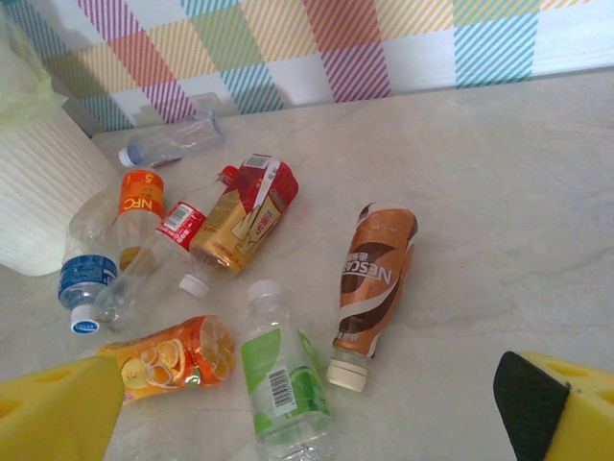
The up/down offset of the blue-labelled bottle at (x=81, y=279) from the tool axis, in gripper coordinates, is 0.174m down.
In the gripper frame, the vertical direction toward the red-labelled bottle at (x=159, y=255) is down.
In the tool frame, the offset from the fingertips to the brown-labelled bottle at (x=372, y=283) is 0.057m to the right, 0.107m down and 0.198m forward.
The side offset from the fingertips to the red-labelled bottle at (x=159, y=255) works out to 0.175m to the left.
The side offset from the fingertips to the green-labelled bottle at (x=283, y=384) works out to 0.017m to the left.
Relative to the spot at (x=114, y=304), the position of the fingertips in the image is lower.
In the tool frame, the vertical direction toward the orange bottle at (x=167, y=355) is down.
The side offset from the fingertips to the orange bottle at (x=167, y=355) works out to 0.123m to the left.
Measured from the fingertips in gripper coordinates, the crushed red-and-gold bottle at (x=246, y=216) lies 0.065m to the left, 0.095m down and 0.311m forward.
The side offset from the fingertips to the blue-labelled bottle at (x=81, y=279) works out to 0.266m to the left.
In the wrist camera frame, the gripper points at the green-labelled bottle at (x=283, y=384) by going down.
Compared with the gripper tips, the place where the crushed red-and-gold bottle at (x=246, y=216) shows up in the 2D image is higher.
